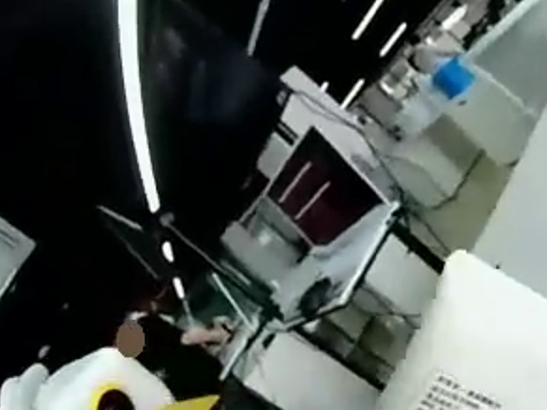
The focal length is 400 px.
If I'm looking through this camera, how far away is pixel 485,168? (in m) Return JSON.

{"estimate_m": 3.42}

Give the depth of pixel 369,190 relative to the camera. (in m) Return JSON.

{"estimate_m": 0.79}

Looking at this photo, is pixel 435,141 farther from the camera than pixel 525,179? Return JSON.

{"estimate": true}

